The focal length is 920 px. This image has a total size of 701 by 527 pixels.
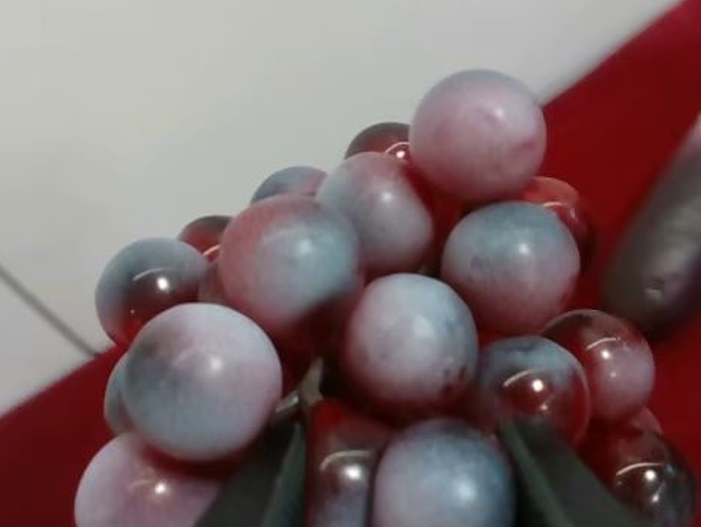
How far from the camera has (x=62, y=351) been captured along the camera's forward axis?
0.49m

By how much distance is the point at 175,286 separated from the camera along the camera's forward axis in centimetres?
12.3

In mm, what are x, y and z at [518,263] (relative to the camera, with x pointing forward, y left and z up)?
(114, -21, 0)

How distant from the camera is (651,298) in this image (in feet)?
1.20

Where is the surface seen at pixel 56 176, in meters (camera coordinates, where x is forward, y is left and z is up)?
(0.430, 0.134, 0.040)

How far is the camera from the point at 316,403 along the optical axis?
11.3 centimetres

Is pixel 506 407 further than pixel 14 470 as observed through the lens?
No

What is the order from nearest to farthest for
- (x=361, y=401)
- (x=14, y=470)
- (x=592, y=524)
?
1. (x=592, y=524)
2. (x=361, y=401)
3. (x=14, y=470)

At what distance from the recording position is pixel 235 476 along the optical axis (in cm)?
10.1

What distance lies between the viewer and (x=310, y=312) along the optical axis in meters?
0.11

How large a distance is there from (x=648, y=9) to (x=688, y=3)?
2.5 cm

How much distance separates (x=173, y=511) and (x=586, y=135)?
40.2 centimetres

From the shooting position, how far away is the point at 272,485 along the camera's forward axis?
9.8 cm

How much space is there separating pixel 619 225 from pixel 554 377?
33.2 centimetres

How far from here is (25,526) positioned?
1.467 ft

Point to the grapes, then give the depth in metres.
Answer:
(404, 345), 0.107 metres

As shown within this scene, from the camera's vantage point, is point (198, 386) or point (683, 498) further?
point (683, 498)
